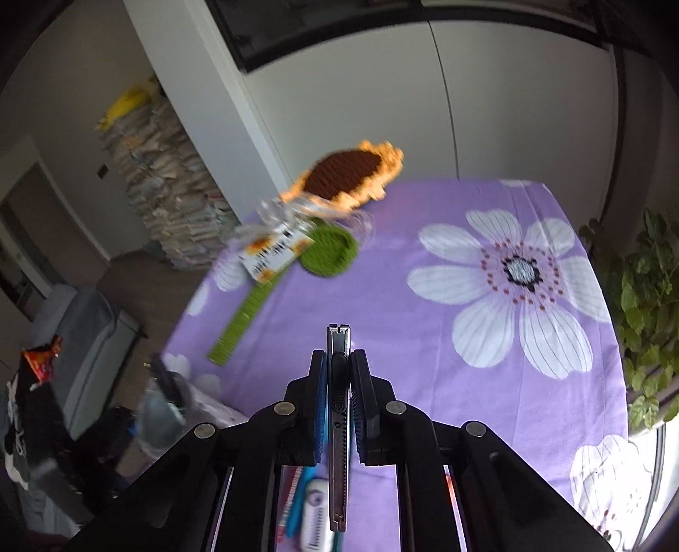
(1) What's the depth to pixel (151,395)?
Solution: 0.16 metres
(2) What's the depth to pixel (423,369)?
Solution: 0.22 metres
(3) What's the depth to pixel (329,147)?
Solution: 0.68 metres
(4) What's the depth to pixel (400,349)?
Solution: 0.24 metres
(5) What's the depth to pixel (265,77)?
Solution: 0.52 metres
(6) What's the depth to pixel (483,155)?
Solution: 0.55 metres
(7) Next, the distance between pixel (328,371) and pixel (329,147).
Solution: 0.72 metres
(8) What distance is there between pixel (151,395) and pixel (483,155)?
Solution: 0.81 metres
